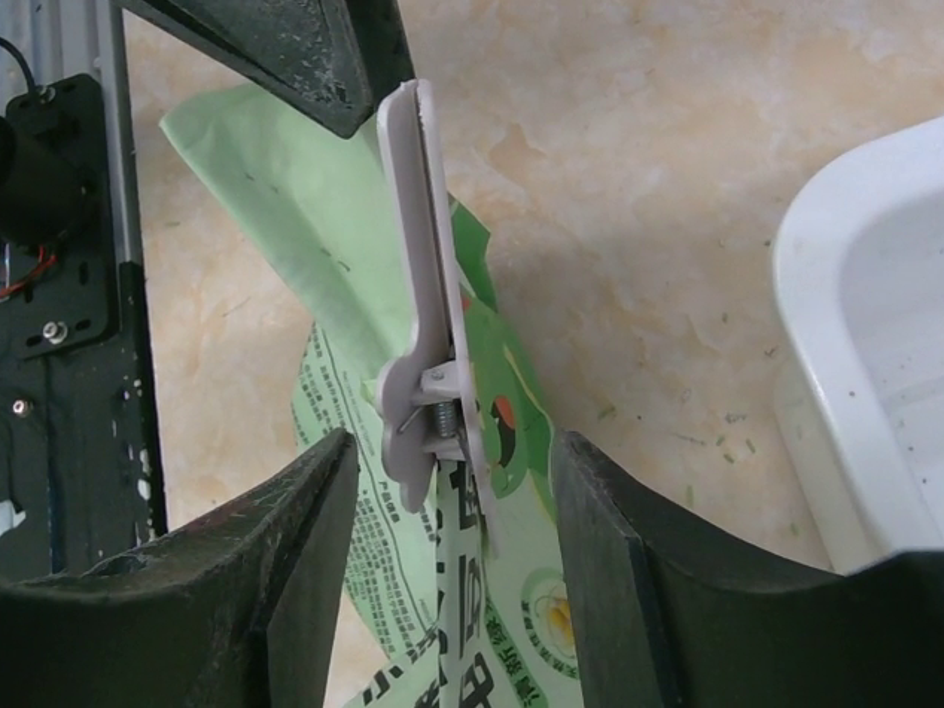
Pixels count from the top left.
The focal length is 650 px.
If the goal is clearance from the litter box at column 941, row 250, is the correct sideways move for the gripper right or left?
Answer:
left
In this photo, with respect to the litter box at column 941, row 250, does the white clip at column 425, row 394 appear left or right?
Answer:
left
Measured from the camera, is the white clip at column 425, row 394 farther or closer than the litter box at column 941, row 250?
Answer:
closer
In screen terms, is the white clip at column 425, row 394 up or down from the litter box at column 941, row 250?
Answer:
down
